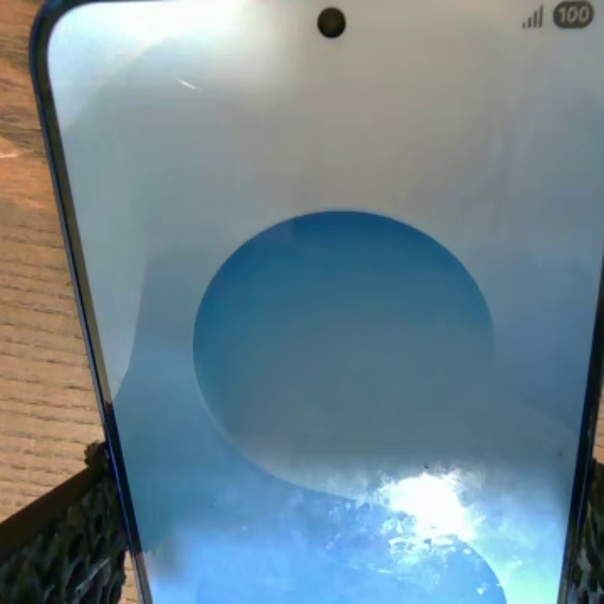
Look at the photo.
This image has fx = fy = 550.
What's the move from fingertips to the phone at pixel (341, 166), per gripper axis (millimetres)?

That's 1 mm left, 57 mm up and 1 mm back.

